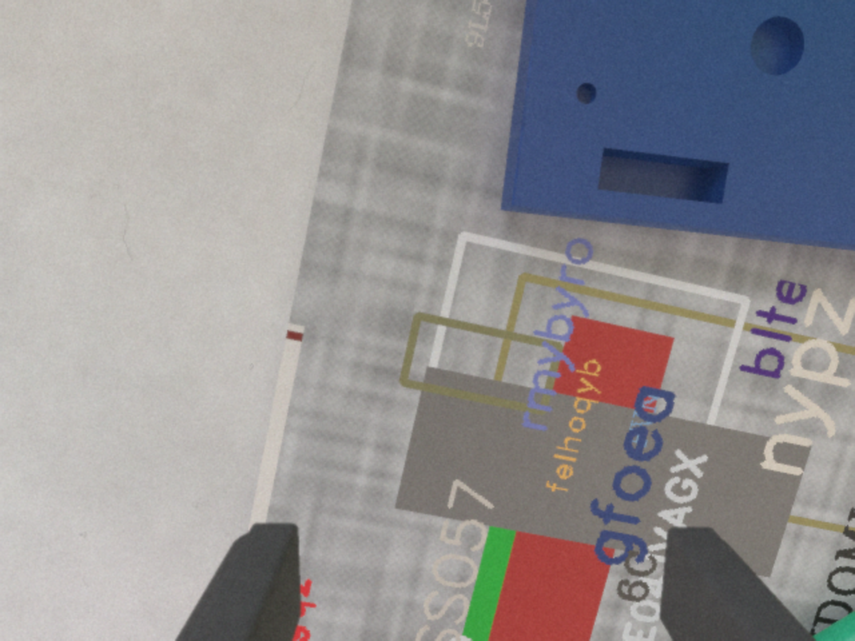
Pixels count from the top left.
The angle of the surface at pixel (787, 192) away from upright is 90°.
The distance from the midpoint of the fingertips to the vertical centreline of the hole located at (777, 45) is 13cm.
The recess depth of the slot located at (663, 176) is 1cm.
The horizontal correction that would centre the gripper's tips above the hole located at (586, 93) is 10cm.
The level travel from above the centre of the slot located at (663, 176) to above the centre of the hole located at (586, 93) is 3cm.
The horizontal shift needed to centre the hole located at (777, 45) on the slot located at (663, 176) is 4cm.
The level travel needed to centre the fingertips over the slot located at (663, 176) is 9cm.
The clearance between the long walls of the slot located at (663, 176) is 1cm.
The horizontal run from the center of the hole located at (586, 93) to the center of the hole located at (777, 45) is 5cm.
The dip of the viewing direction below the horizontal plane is 81°.
